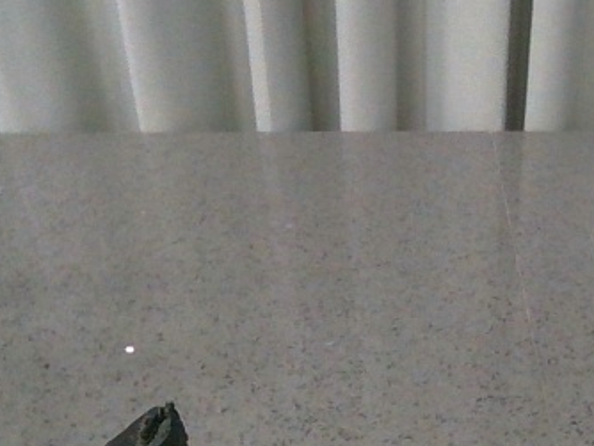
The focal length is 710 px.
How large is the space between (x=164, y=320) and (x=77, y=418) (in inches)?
3.24

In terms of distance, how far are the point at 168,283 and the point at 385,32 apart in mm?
338

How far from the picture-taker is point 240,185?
0.575m

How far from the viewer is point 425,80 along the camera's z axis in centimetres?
68.8

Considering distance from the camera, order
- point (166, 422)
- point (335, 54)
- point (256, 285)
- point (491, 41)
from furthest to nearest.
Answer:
point (335, 54) > point (491, 41) > point (256, 285) > point (166, 422)

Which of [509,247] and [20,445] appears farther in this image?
[509,247]

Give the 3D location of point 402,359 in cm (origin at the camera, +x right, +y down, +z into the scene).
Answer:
(5.4, 7.0, 35.7)

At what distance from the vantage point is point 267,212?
52.8 cm

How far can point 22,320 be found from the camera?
422 millimetres

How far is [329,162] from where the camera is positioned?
60.6cm

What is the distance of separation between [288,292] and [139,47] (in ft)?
1.168

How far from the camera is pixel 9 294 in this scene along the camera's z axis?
1.476ft

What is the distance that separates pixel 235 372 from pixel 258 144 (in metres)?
0.327

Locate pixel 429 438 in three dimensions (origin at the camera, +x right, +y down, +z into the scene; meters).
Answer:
(0.059, 0.096, 0.306)

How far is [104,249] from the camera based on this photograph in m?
0.494

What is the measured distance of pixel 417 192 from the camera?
0.539 meters

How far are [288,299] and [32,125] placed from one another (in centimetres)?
43.2

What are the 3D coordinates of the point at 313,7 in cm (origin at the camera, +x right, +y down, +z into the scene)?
(1.7, -19.9, 67.2)

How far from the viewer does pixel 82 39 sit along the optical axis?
2.393ft

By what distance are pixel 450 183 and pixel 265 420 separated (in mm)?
290

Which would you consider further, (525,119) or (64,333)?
(525,119)

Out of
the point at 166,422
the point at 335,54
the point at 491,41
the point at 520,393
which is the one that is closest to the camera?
the point at 166,422

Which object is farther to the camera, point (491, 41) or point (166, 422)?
point (491, 41)
